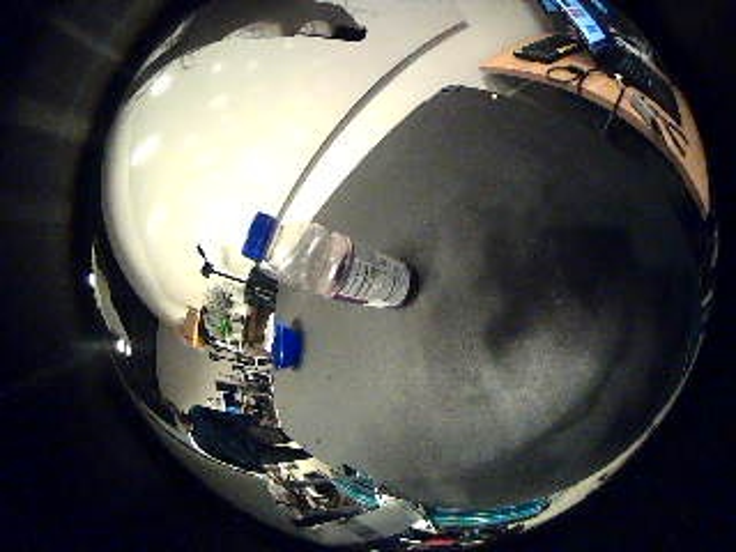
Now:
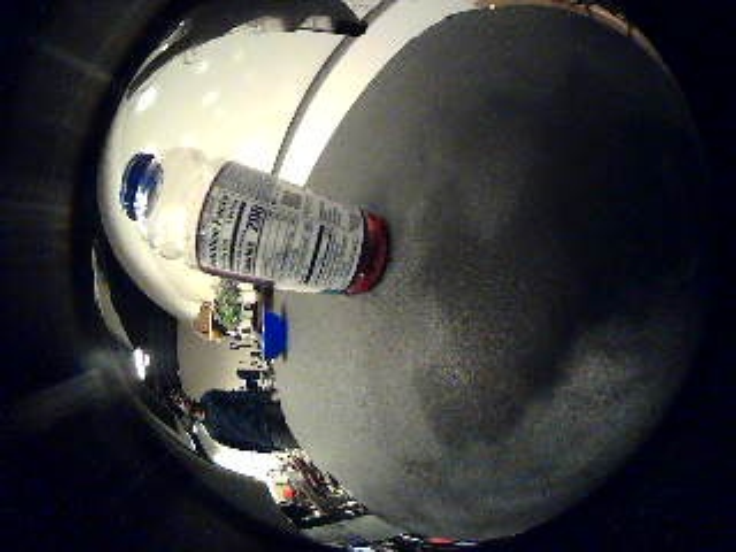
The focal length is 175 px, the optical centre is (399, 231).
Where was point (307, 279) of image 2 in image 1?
[385, 299]
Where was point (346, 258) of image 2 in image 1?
[402, 289]
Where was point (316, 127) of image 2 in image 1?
[333, 167]
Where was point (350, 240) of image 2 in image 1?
[404, 280]
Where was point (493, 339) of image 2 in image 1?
[467, 322]
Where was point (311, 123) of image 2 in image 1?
[329, 162]
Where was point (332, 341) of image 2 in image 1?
[370, 341]
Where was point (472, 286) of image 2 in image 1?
[459, 301]
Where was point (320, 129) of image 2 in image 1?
[336, 169]
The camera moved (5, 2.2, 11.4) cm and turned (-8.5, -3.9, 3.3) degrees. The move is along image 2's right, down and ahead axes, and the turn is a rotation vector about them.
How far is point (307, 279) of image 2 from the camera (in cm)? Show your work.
Match in image 1: (385, 299)
Lens distortion: too large to triangulate
Depth ≈ 8.4 cm
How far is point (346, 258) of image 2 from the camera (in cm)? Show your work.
Match in image 1: (402, 289)
Lens distortion: small
Corrected for the turn = (402, 289) rotated by (8.5, 3.9, -3.3) degrees = (416, 261)
Disparity in x = 416 - 346 = 70 px
Pixels from centre = 416 - 399 = 17 px
Depth = (focal length · move right - pixels from centre · move ahead) / disparity = (175 · 5 - 17 · 11.4) / 70 = (875 - 193.8) / 70 = 681.2 / 70 = 9.7 cm
